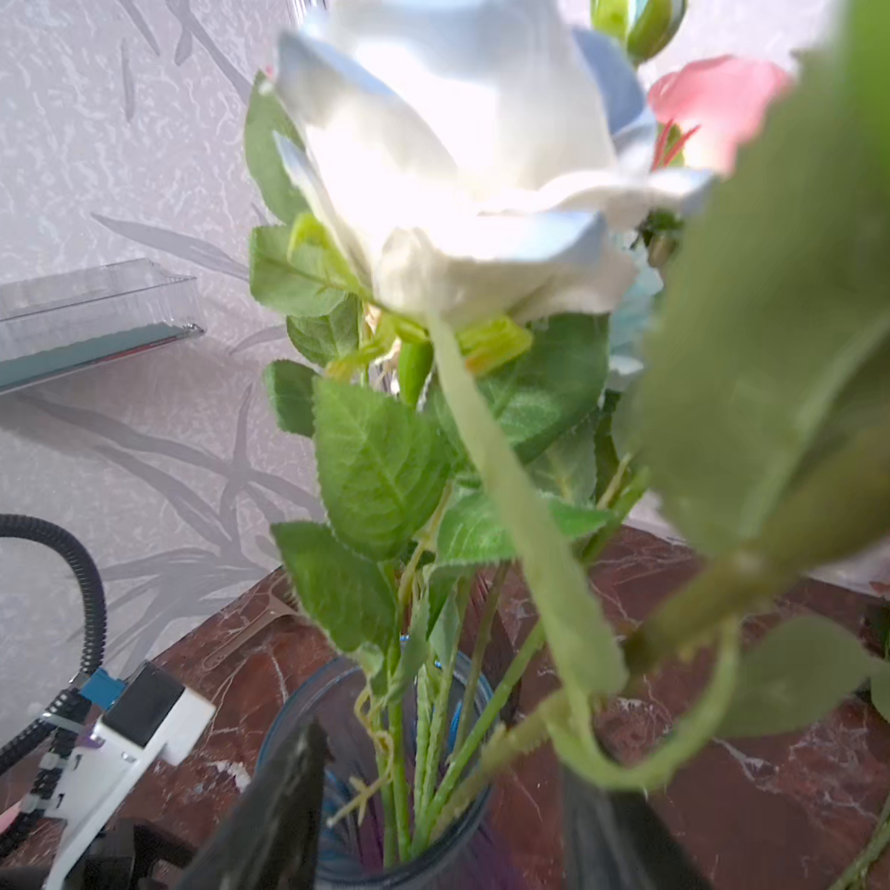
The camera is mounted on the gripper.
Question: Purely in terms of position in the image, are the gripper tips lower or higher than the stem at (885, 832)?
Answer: Higher.

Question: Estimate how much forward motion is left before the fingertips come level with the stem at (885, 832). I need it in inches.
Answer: Roughly 4.6 in.

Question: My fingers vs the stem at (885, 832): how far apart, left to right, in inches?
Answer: Right by 11.4 in.

